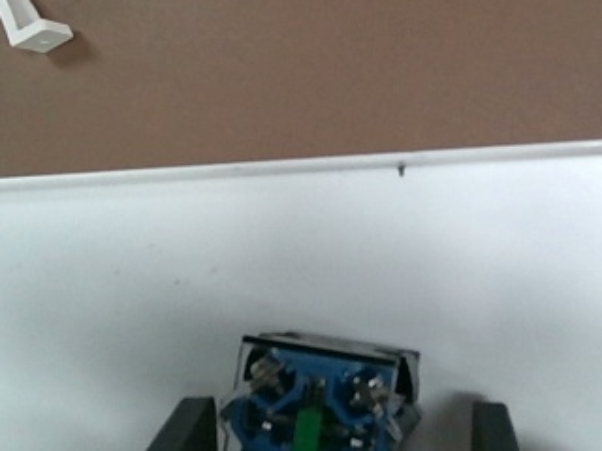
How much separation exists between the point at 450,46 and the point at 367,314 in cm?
24.0

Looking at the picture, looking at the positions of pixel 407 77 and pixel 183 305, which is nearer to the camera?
pixel 183 305

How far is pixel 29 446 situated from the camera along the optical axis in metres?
0.207

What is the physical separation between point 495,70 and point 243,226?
23.0cm

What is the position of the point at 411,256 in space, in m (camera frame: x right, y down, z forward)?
(0.026, 0.007, 0.170)

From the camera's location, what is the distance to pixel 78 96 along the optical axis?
44.3cm

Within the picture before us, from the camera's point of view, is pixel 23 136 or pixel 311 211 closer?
pixel 311 211

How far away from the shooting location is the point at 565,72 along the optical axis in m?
0.355

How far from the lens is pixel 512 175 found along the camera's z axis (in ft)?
0.529

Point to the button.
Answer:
[309, 440]

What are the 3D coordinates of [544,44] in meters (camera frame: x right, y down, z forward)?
(0.125, -0.094, 0.358)

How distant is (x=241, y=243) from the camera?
184 millimetres

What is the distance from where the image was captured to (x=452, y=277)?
0.167 metres

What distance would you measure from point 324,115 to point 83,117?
0.147 m

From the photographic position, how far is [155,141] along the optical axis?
42.7 centimetres

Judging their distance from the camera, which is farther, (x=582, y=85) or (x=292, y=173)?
(x=582, y=85)

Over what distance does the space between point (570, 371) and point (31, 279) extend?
0.459 feet

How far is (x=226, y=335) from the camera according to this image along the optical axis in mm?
186
